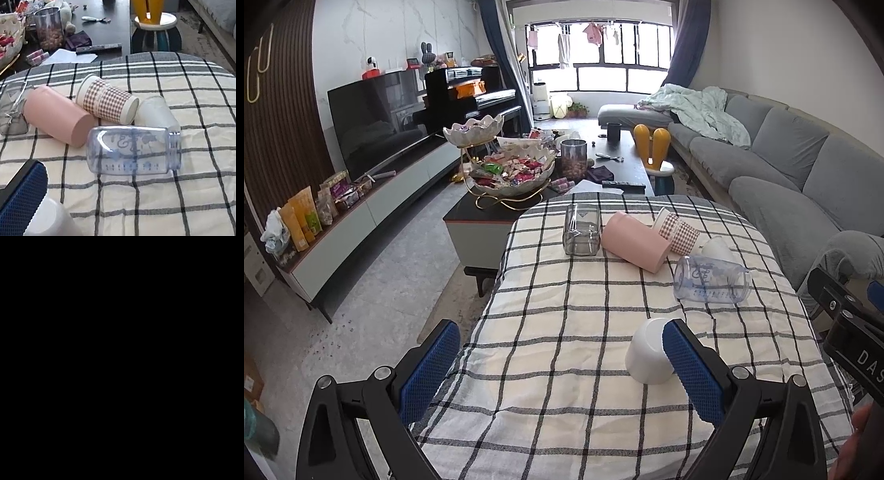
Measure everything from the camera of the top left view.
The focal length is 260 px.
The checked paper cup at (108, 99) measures 6.2 centimeters across.
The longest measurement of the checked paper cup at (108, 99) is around 10.6 centimeters.
